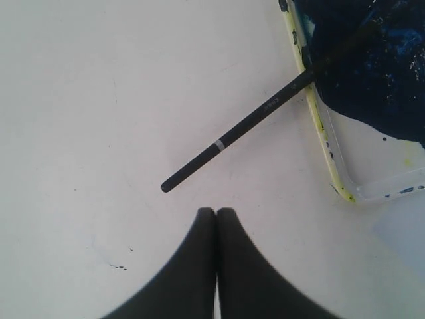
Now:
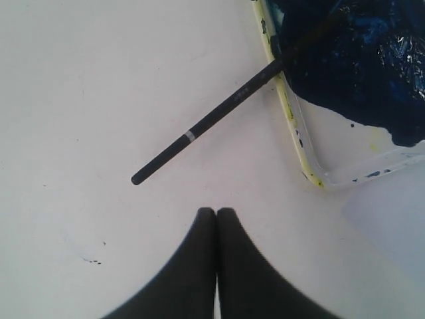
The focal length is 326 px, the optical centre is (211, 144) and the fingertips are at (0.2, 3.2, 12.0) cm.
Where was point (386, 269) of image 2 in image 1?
[417, 290]
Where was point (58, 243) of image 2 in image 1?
[86, 247]
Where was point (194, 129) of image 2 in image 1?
[223, 138]
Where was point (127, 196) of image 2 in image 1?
[156, 204]
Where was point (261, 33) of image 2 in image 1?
[292, 44]
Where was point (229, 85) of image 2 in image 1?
[257, 95]
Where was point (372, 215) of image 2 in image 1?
[405, 233]
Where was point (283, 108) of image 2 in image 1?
[314, 119]
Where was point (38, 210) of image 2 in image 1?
[68, 214]
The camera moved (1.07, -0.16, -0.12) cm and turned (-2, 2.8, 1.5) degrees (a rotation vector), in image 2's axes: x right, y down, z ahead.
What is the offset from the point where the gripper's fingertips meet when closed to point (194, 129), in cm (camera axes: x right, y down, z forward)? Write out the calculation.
In image 1: (223, 138)
Lens distortion: small
With the camera's turn undone = (223, 138) rotated by (2, -2.8, -1.5) degrees = (207, 127)
Shift in x = 207 - 194 = 13 px
Pixels from centre = 207 - 211 = -4 px
Depth = (focal length · move right - pixels from centre · move ahead) / shift = (326 · 1.07 - (-4) · (-0.12)) / 13 = (348.82 - 0.48) / 13 = 348.34 / 13 = 26.8 cm
Right of the camera = (x - centre x) · depth / focal length = (194 - 211) · 26.8 / 326 = -1.4 cm
Down from the camera = (y - centre y) · depth / focal length = (129 - 144) · 26.8 / 326 = -1.2 cm
From the fingertips = (right, down, depth) - fingertips = (-1.4, -1.2, 26.8) - (0.2, 3.2, 12.0) = (-1.6, -4.4, 14.8) cm
Would closing now pinch that exact spot? no
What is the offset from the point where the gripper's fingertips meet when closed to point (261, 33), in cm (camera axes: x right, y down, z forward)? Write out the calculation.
In image 1: (292, 44)
Lens distortion: small
With the camera's turn undone = (292, 44) rotated by (2, -2.8, -1.5) degrees = (273, 31)
Shift in x = 273 - 261 = 12 px
Pixels from centre = 273 - 211 = 62 px
Depth = (focal length · move right - pixels from centre · move ahead) / shift = (326 · 1.07 - 62 · (-0.12)) / 12 = (348.82 - (-7.44)) / 12 = 356.26 / 12 = 29.7 cm
Right of the camera = (x - centre x) · depth / focal length = (261 - 211) · 29.7 / 326 = 4.6 cm
Down from the camera = (y - centre y) · depth / focal length = (33 - 144) · 29.7 / 326 = -10.1 cm
From the fingertips = (right, down, depth) - fingertips = (4.6, -10.1, 29.7) - (0.2, 3.2, 12.0) = (4.4, -13.3, 17.7) cm
Would closing now pinch that exact spot? no
